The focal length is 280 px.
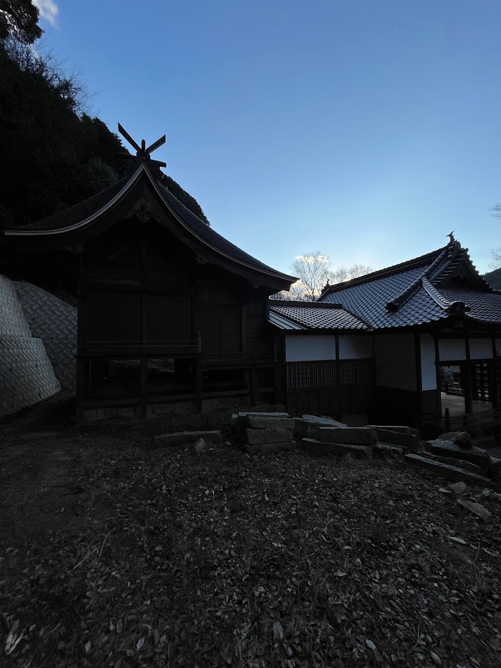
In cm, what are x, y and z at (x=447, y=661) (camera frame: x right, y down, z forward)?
(163, 270, 228)

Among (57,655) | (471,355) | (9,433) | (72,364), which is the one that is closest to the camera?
(57,655)

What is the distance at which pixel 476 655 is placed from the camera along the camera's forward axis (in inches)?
92.0

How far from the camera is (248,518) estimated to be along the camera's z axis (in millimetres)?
3930

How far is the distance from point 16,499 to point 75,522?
1.28 metres

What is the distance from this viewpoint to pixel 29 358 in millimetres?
13227

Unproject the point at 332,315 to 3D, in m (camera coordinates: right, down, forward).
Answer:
(3.93, -0.87, 13.19)

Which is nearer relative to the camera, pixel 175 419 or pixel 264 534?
pixel 264 534

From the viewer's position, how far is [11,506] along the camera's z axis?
157 inches

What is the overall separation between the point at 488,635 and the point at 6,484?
21.3 feet

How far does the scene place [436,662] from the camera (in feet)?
7.41

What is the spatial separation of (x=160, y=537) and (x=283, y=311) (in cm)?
1013

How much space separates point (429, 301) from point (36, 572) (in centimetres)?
1301

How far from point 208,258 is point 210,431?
16.6 feet

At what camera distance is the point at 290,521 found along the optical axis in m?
3.87

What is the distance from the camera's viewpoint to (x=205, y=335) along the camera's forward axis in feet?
30.5

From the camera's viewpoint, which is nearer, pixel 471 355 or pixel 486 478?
pixel 486 478

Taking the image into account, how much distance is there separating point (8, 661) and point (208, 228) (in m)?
10.6

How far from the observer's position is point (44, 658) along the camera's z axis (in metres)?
2.12

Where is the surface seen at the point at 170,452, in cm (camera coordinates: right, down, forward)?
(-171, 251, 586)

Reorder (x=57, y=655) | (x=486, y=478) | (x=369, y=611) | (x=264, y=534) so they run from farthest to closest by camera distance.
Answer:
(x=486, y=478), (x=264, y=534), (x=369, y=611), (x=57, y=655)

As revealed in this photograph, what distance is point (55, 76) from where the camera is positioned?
74.6ft

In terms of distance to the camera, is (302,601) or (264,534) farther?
(264,534)
